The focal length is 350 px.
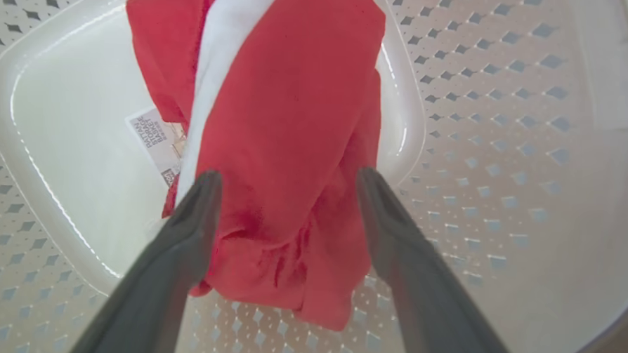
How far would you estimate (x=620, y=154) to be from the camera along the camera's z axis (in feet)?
0.431

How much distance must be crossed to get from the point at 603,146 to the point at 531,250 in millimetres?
50

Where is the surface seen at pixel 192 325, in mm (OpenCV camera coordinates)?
(-70, 86, 200)

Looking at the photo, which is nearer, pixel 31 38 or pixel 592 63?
pixel 592 63

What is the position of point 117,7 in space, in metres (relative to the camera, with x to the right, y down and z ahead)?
(-0.121, -0.105, 0.201)

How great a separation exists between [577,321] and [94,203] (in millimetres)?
268

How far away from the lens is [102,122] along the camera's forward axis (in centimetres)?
22.2

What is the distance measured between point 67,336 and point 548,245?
240 millimetres

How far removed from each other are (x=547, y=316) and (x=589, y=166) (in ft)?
0.206

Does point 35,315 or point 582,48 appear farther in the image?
point 35,315

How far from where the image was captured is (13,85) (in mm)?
195

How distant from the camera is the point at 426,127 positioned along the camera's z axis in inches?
9.46

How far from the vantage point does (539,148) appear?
0.166m

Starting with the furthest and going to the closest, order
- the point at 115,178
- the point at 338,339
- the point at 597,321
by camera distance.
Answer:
the point at 115,178
the point at 338,339
the point at 597,321

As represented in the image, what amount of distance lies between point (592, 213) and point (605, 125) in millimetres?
35

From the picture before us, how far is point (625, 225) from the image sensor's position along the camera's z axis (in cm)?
12.8

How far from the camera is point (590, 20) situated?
0.413ft

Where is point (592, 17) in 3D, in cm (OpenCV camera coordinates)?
(10.2, -5.8, 12.5)

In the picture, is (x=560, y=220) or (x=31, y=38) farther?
(x=31, y=38)

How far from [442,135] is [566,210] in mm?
94

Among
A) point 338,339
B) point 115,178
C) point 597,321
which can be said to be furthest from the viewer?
point 115,178

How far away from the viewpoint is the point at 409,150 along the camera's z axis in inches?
9.73

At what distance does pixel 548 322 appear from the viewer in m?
0.129
